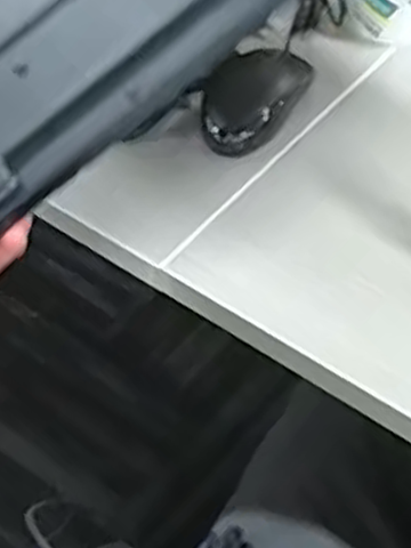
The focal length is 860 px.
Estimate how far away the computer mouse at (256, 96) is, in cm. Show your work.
Opposite edges: (202, 88), (308, 88)
Actual size ≈ 7.9 cm
Size in the image = 308 - 202 = 106 px
Depth = focal length · actual size / size in the image = 860 · 7.9 / 106 = 64.1 cm
